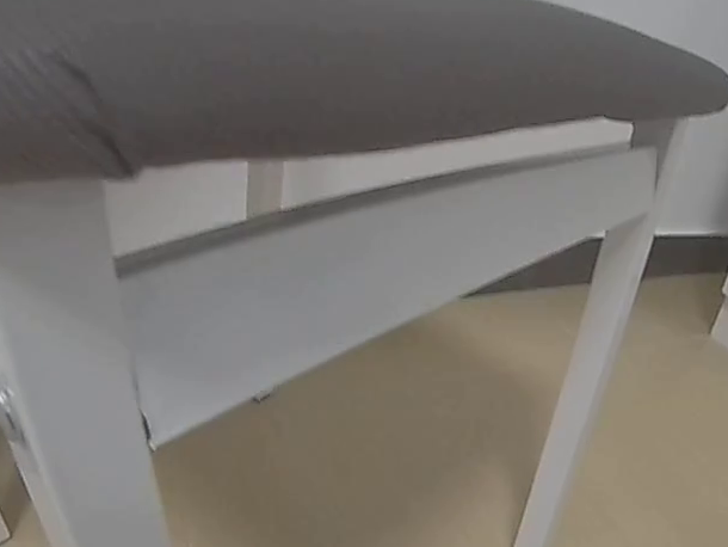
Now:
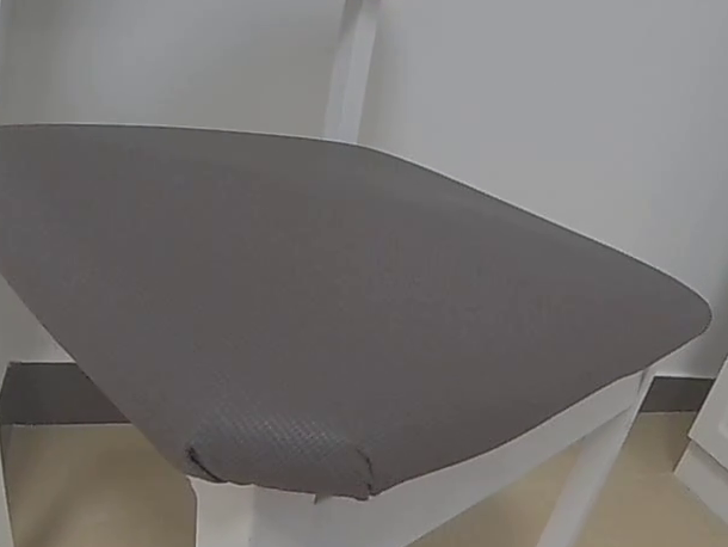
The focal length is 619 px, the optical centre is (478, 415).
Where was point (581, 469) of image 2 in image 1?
[598, 304]
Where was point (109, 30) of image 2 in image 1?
out of view
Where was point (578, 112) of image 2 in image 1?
out of view
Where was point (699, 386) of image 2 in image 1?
out of view
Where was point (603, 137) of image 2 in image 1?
out of view
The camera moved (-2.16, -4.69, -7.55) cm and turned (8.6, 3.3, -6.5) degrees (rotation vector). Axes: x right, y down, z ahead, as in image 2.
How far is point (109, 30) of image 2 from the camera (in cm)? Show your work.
Match in image 1: out of view, so can't triangulate
Depth: about 52.2 cm
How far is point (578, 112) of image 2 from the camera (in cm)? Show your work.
Match in image 1: out of view, so can't triangulate
Depth: about 84.9 cm
